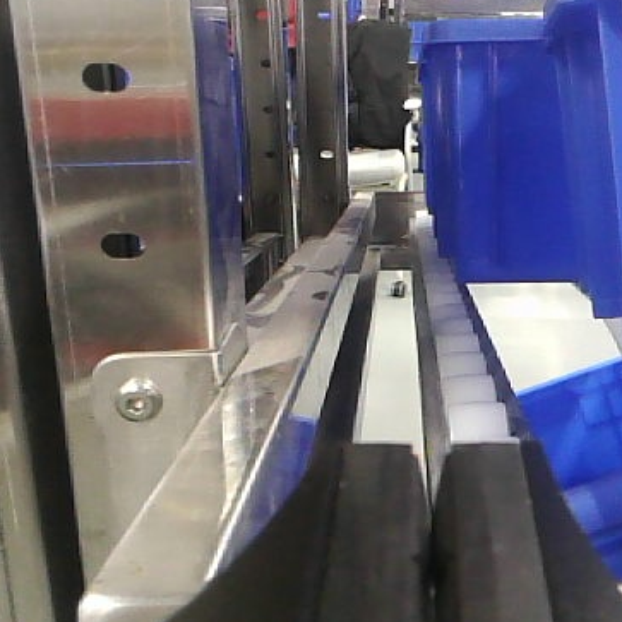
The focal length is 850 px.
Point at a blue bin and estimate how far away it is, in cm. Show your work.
Pixel: (492, 127)
Opposite edges: (486, 19), (505, 279)
Span in pixels = √((505 - 486)² + (279 - 19)²) = 261 px
Real span ≈ 16.8 cm
Depth = focal length × real span / span in pixels = 850 × 16.8 / 261 = 54.7 cm
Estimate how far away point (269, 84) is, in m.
0.709
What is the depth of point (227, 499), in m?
0.213
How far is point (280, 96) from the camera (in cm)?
74.9
